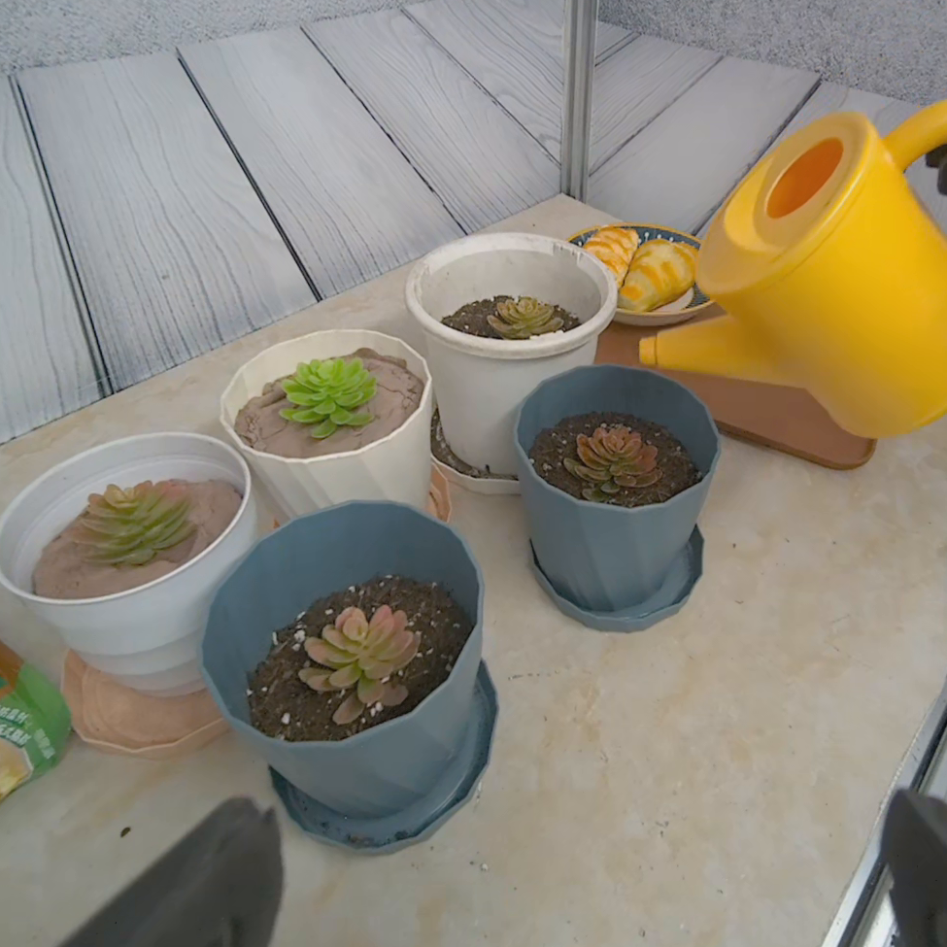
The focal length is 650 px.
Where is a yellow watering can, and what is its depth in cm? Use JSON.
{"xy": [865, 316], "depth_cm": 28.3}
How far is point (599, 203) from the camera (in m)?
1.01
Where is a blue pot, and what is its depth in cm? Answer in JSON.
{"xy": [367, 772], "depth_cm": 31.1}
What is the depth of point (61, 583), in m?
0.34
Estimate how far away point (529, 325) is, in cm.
53.4
